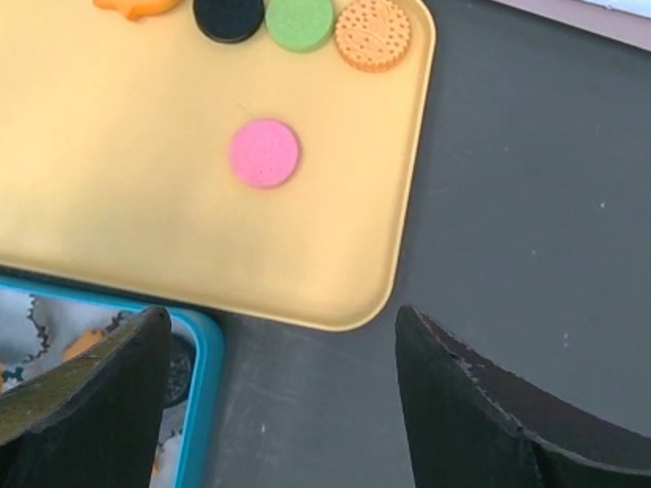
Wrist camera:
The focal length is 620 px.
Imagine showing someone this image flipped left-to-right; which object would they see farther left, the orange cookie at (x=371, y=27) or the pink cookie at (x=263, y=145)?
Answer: the orange cookie
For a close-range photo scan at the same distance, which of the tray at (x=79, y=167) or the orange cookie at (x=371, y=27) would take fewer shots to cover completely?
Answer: the orange cookie
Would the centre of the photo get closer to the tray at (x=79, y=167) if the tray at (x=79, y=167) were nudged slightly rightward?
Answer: yes
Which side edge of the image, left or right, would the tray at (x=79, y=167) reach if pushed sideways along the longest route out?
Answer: right
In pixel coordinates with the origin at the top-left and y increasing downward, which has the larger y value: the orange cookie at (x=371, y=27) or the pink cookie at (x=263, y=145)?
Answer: the pink cookie
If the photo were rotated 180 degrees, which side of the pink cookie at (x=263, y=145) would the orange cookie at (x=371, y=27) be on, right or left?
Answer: left
